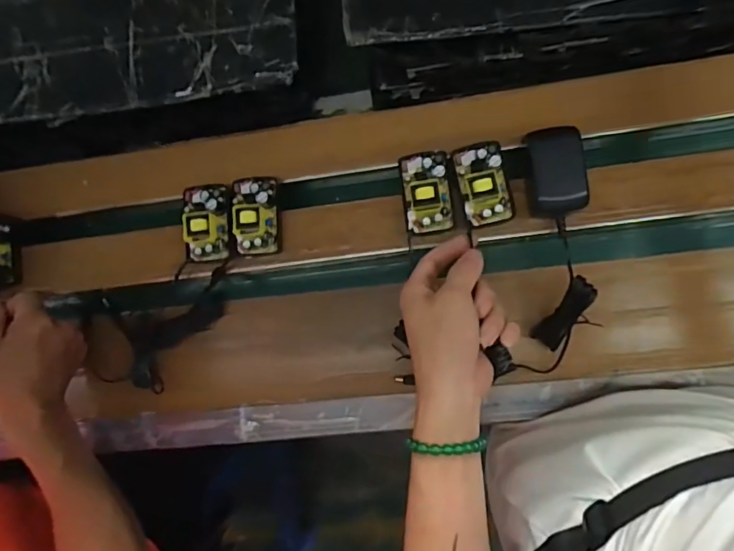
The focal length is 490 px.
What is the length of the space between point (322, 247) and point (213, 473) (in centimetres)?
48.7

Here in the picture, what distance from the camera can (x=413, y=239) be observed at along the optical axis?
42.3 cm

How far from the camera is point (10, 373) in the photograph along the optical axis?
0.418 meters

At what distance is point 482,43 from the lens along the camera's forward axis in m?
0.382

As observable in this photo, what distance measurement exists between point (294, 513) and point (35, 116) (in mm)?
962

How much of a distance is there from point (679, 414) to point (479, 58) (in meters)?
0.303

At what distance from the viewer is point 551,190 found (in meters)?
0.389

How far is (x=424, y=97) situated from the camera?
440 millimetres

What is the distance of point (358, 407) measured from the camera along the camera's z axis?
0.474 m

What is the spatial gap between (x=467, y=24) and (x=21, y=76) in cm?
43.1

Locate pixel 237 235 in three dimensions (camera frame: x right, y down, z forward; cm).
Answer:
(-11.5, -3.6, 43.8)

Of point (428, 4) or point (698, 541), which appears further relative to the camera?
point (428, 4)

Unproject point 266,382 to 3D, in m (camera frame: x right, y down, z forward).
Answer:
(-0.124, 0.132, 0.610)

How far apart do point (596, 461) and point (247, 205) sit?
13.23 inches

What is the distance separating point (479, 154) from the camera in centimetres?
41.1

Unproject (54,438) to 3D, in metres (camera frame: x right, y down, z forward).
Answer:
(-0.276, 0.143, 0.436)

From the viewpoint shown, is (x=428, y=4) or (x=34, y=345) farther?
(x=34, y=345)

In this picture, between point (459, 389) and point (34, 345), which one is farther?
point (34, 345)

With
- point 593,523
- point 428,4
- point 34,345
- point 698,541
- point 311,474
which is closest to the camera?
point 698,541

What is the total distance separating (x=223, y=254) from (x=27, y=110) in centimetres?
24.7

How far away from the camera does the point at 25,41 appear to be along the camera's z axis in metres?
0.488

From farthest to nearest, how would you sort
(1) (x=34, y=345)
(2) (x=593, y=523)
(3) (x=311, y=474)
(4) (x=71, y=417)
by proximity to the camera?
(3) (x=311, y=474) → (4) (x=71, y=417) → (1) (x=34, y=345) → (2) (x=593, y=523)

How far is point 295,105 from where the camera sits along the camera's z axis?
45.5 cm
